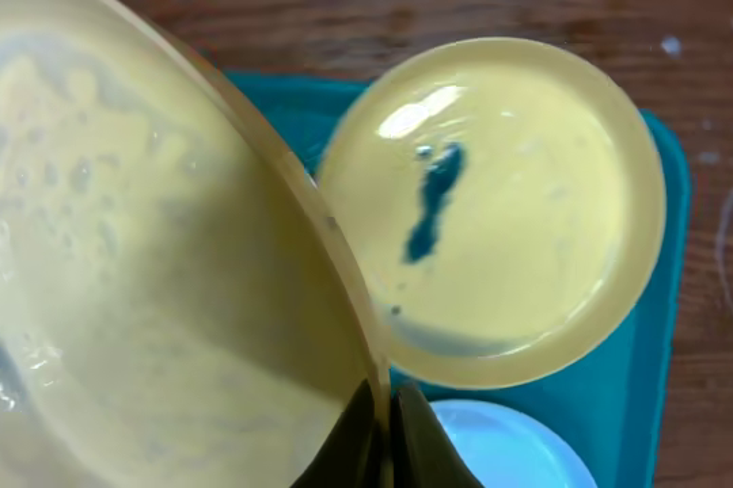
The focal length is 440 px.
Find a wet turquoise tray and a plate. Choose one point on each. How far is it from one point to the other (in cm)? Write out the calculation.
Wet turquoise tray: at (597, 401), depth ~ 27.4 cm
Plate: at (492, 183), depth ~ 24.6 cm
Offset across the image ~ 15.2 cm
Depth offset = 27.4 - 24.6 = 2.8 cm
Total distance = sqrt(offset across the image**2 + depth offset**2) = sqrt(15.2**2 + 2.8**2) = 15.5 cm
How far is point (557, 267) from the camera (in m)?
0.256
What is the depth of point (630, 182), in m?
0.241
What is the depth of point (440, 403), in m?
0.252
